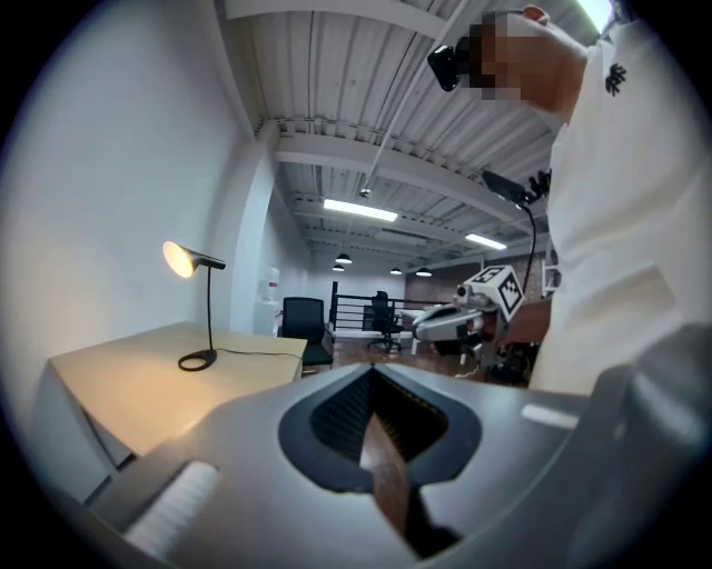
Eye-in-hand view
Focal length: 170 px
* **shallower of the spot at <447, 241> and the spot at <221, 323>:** the spot at <221, 323>
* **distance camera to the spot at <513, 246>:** 323 centimeters
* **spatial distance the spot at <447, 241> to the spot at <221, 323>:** 481 centimeters
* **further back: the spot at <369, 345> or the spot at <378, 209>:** the spot at <369, 345>
